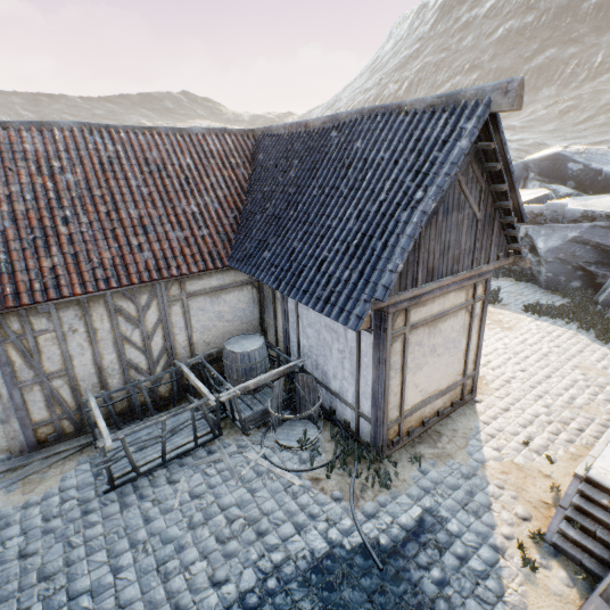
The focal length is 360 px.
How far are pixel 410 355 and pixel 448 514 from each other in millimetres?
2450

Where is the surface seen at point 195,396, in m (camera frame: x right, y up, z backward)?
(-2.53, -2.11, -8.79)

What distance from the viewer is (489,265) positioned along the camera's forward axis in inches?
276

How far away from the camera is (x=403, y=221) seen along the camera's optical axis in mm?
5062

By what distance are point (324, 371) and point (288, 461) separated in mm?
1822

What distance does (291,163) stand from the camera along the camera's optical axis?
825 cm

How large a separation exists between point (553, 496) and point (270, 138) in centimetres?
987

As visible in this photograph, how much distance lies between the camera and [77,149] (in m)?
8.13

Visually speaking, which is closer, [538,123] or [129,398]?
[129,398]

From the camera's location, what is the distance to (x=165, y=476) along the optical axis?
6676mm

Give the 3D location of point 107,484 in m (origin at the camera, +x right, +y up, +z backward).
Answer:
(-3.28, -2.97, -6.47)

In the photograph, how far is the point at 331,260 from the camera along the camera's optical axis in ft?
19.1

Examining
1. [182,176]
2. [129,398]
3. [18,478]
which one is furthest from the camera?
[182,176]

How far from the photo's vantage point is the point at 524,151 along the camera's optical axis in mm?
42577

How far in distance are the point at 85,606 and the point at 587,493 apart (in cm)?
680

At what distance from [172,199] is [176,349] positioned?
3419mm

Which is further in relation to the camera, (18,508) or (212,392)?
(212,392)

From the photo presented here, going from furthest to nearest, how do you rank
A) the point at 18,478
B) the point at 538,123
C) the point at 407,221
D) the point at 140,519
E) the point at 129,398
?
the point at 538,123
the point at 129,398
the point at 18,478
the point at 140,519
the point at 407,221

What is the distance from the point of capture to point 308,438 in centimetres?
707

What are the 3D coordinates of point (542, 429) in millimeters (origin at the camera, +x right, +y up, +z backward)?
(4740, -2466, -7131)

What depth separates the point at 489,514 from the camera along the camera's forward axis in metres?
5.57

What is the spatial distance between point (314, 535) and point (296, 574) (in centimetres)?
57

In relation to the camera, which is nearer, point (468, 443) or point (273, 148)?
point (468, 443)
